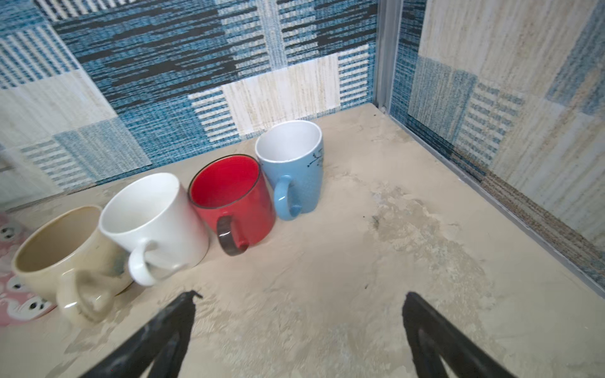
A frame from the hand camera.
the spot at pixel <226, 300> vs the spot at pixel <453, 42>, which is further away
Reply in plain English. The spot at pixel <453, 42>, I'd say.
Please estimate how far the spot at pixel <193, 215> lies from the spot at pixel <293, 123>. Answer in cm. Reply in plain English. Around 16.1 centimetres.
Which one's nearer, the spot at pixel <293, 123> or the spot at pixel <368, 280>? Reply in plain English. It's the spot at pixel <368, 280>.
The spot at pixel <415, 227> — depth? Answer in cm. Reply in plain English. Maybe 26.3 centimetres.
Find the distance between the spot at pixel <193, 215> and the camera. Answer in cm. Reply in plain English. It's 24.6 centimetres away.
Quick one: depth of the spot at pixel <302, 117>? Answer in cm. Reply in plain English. Somewhere near 51.7 centimetres.
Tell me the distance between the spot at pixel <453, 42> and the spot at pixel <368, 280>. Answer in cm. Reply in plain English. Approximately 34.7 centimetres.
